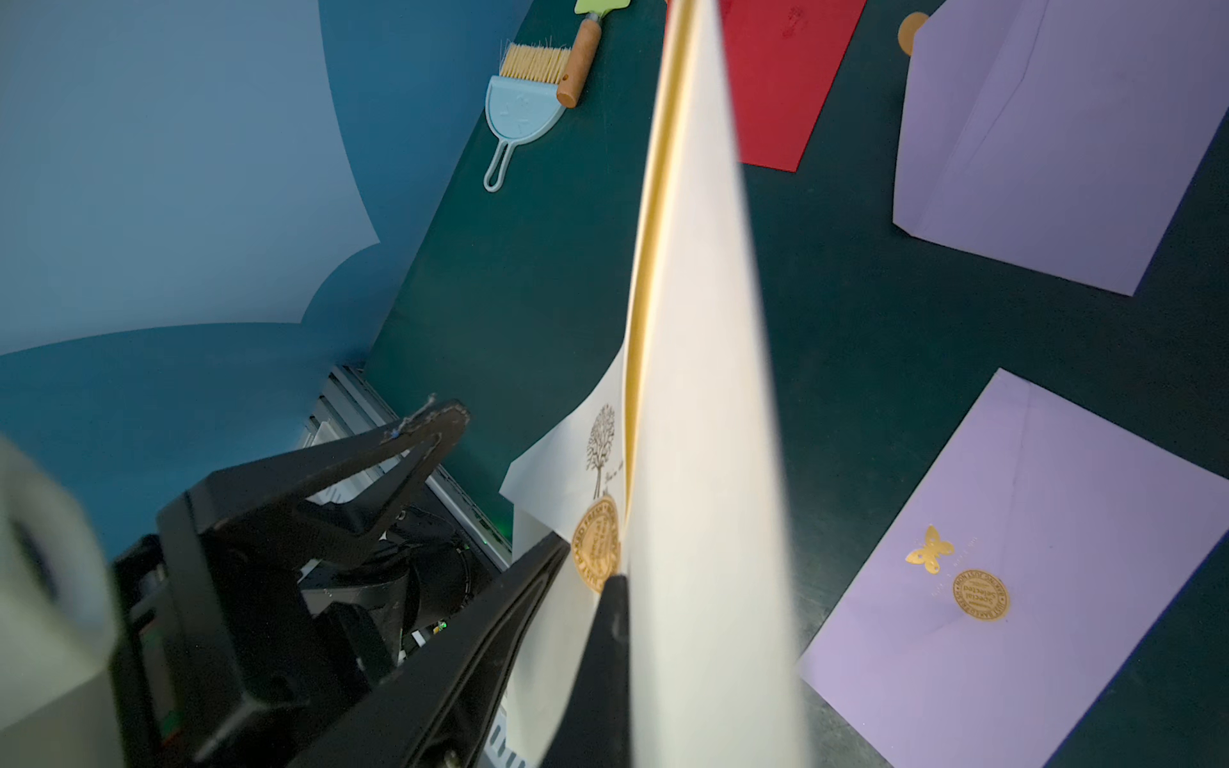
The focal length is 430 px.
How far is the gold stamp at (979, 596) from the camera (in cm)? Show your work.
Actual size ≈ 2.5 cm
Edge pixels: (969, 615), (992, 575)
Apparent size = √((992 - 969)² + (615 - 575)²) = 46 px
Depth = focal length · actual size / apparent size = 430 · 2.5 / 46 = 23.4 cm
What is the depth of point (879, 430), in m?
0.28
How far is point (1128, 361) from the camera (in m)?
0.24
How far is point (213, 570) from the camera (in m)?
0.11
